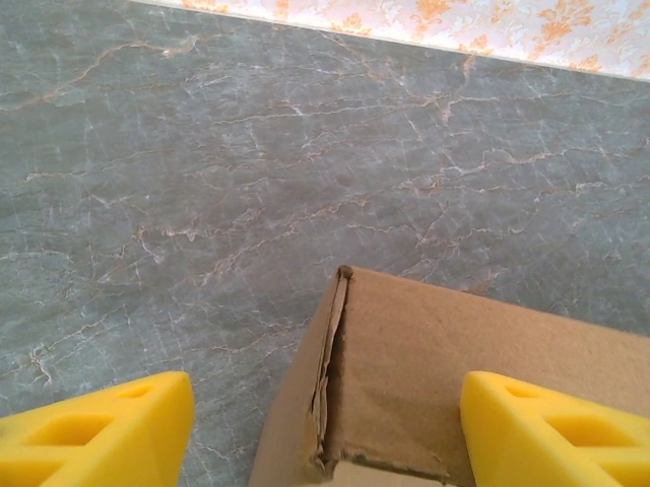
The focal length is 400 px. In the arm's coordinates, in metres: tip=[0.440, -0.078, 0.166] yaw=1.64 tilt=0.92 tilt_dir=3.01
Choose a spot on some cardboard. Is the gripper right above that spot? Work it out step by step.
Cardboard: at (364, 411)
Where the gripper would land: (325, 392)
Gap right in the picture ≈ 0.009 m
Gap up in the picture ≈ -0.004 m
Picture right, in the arm's axes = (cos(yaw), sin(yaw)) = (cos(1.64), sin(1.64)) = (-0.069, 0.998)
Picture up, in the arm's axes = (-sin(yaw), cos(yaw)) = (-0.998, -0.069)
Move = gap right * picture right + gap up * picture up = 0.009 * (-0.069, 0.998) + (-0.004) * (-0.998, -0.069) = (0.003, 0.009) m
Goal = tip + move = (0.440, -0.078) + (0.003, 0.009) = (0.443, -0.069) m
Length of the move = sqrt(0.003^2 + 0.009^2) = 0.009 m
Lined up (within 0.02 m)? 0.009 < 0.02, so yes
